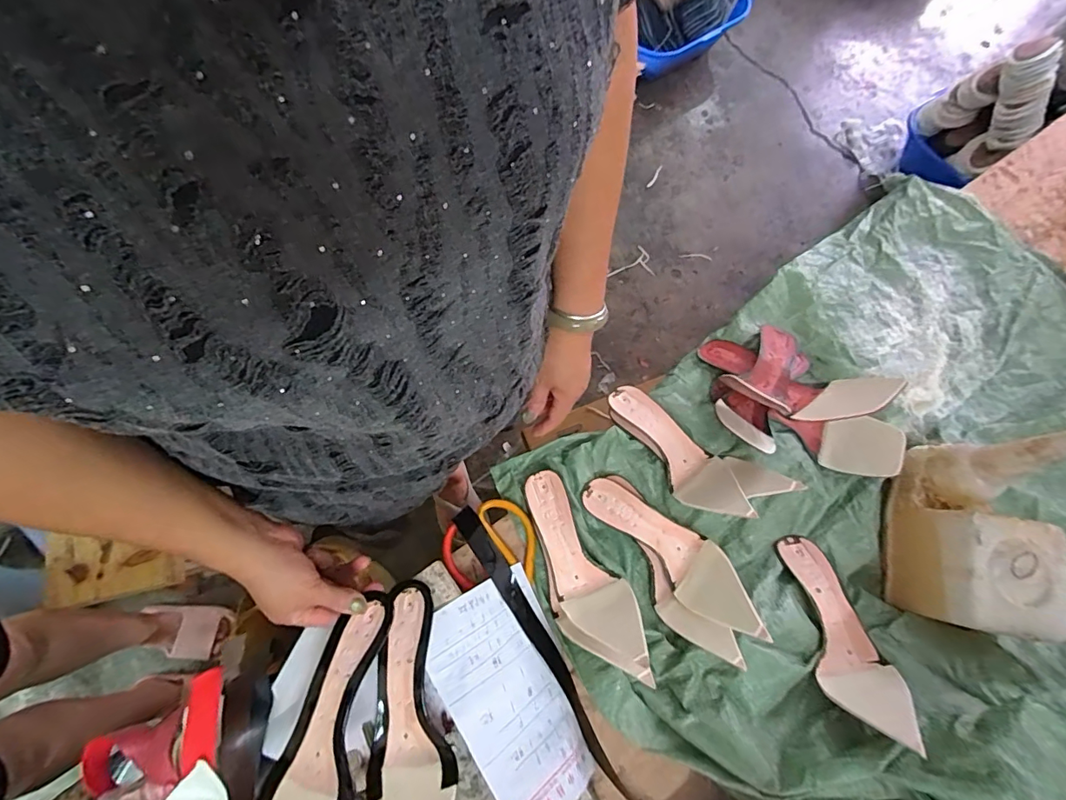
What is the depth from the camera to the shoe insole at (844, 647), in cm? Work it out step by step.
Edge pixels: (782, 538), (922, 757)
True size across the line of sight ≈ 26.8 cm
Apparent size = √((922 - 782)² + (757 - 538)²) = 260 px
Focal length ≈ 490 px
Depth = focal length · true size / apparent size = 490 · 26.8 / 260 = 50.5 cm
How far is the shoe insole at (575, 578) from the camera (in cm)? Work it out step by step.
Edge pixels: (546, 470), (625, 672)
True size across the line of sight ≈ 23.9 cm
Apparent size = √((625 - 546)² + (672 - 470)²) = 217 px
Depth = focal length · true size / apparent size = 490 · 23.9 / 217 = 54.0 cm
